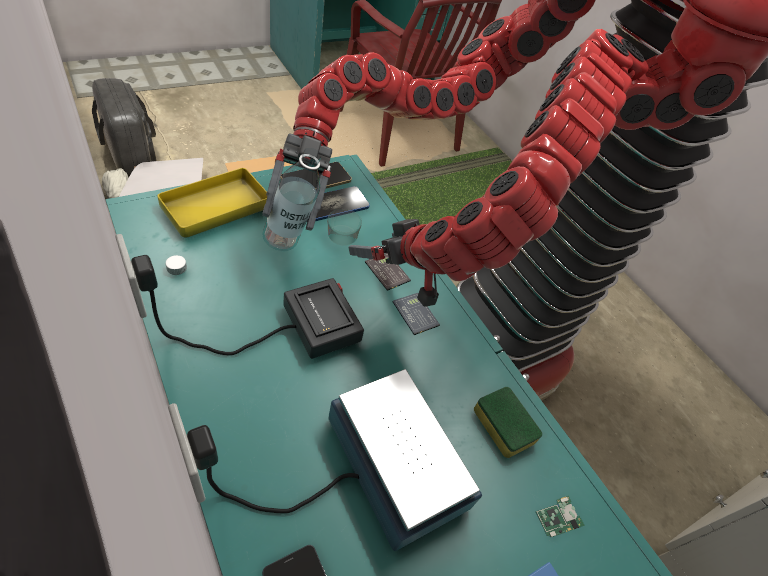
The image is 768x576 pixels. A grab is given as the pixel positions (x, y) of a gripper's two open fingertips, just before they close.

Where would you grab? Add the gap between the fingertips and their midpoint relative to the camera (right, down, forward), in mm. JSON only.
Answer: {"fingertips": [[159, 270], [193, 264]], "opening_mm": 58, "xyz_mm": [-370, -37, 933]}

